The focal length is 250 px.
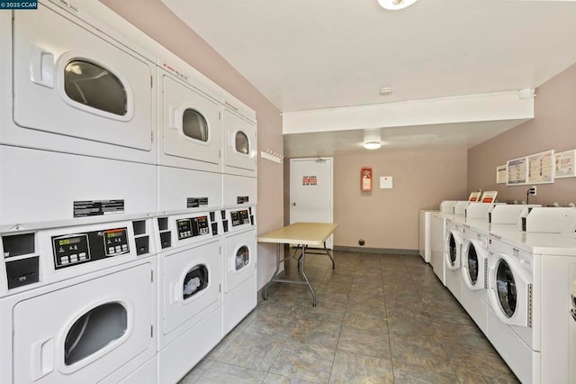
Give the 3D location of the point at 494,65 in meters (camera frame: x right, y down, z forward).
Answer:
(1.97, -1.20, 2.35)

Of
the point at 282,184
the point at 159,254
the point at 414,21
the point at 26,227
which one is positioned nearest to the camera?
the point at 26,227

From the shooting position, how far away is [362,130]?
3.50 m

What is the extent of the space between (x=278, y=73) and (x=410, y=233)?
433 cm

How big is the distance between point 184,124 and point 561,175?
3500 millimetres

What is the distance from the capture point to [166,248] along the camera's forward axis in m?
1.53

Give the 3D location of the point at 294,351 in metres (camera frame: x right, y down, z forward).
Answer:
(0.06, 1.30, 2.02)

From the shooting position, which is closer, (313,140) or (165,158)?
(165,158)

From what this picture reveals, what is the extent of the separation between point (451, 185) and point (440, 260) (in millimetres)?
2137

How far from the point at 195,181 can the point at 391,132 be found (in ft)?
9.77

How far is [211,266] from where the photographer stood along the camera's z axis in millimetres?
1971

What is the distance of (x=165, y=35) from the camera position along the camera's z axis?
169 centimetres

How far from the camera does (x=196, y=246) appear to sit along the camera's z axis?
180 centimetres

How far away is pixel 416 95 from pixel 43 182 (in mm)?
3507

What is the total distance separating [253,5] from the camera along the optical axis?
164 centimetres

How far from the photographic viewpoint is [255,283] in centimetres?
272

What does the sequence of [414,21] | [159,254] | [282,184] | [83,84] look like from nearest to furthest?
[83,84], [159,254], [414,21], [282,184]

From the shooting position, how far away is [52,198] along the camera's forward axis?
38.3 inches

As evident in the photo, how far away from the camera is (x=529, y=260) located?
156 centimetres

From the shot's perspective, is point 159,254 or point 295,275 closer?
point 159,254

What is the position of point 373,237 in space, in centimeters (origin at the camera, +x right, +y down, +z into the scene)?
(186, 100, 542)

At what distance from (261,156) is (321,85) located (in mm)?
1094

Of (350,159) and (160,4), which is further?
(350,159)
